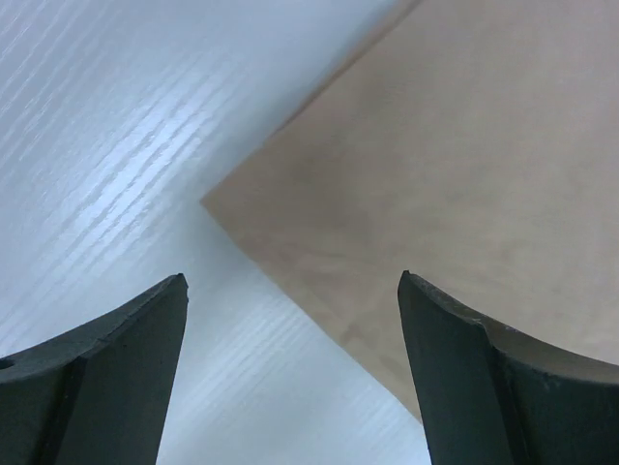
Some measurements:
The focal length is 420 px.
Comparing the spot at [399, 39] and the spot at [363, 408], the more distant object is the spot at [363, 408].
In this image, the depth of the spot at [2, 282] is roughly 164 millimetres.
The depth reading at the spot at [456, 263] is 191 millimetres.
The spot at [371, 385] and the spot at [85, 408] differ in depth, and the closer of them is the spot at [85, 408].
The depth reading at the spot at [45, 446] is 64 millimetres.
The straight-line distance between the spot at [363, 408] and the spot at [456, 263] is 82 millimetres.
